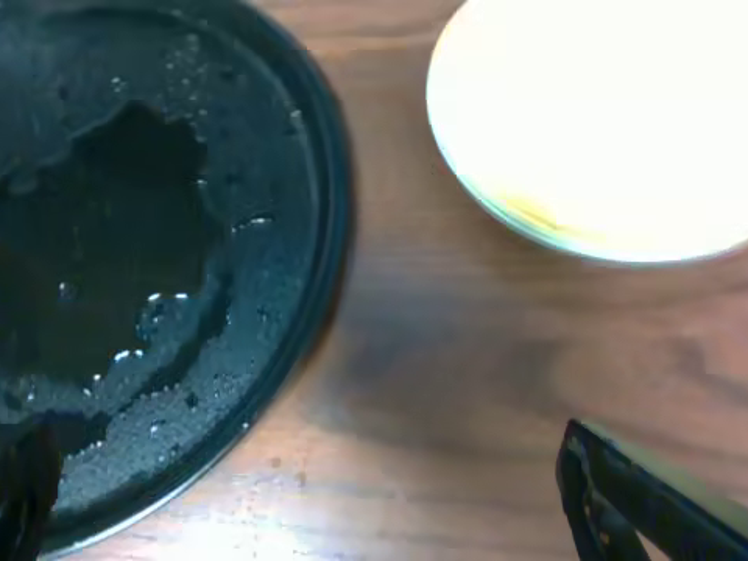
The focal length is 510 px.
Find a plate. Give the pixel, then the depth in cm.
<619, 125>, 26.5 centimetres
